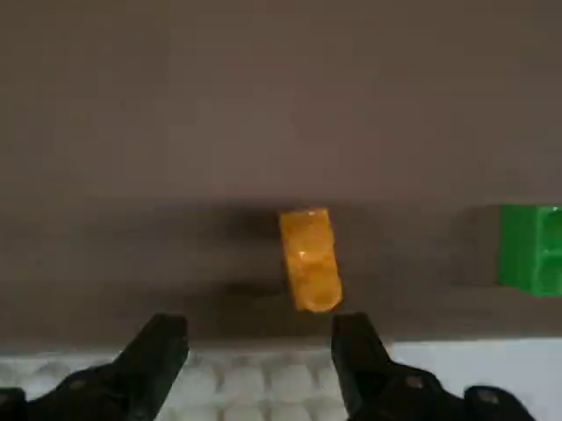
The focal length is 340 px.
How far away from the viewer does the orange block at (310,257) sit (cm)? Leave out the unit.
20.3

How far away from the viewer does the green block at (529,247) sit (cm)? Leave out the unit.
23.7

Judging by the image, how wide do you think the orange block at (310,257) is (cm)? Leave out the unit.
3.3

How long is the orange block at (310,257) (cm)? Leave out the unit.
6.5

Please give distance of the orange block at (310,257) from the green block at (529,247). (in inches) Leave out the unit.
6.3

